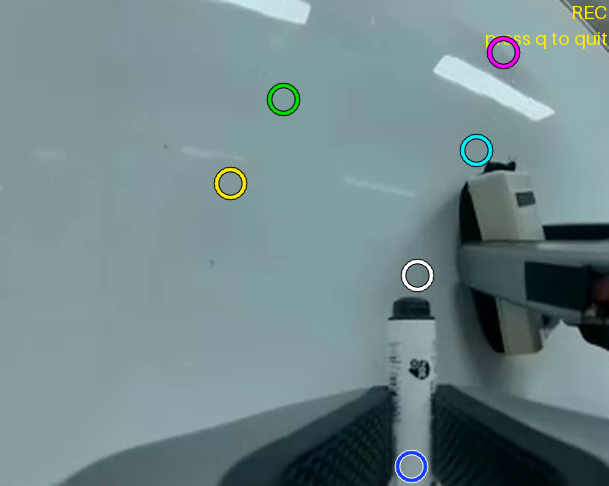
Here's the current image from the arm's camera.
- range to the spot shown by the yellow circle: 5.9 inches
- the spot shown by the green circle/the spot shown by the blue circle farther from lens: The spot shown by the green circle
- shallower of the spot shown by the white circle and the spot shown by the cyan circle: The spot shown by the white circle
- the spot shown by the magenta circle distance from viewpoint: 9.3 inches
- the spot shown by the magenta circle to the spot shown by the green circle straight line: 9.8 inches
